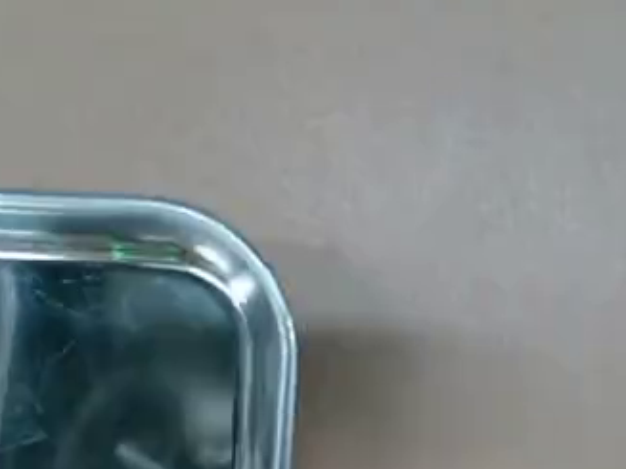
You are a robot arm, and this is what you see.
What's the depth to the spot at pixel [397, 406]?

16.0 cm

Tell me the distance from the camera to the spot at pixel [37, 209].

15.3 cm

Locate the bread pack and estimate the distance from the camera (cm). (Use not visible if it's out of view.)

not visible

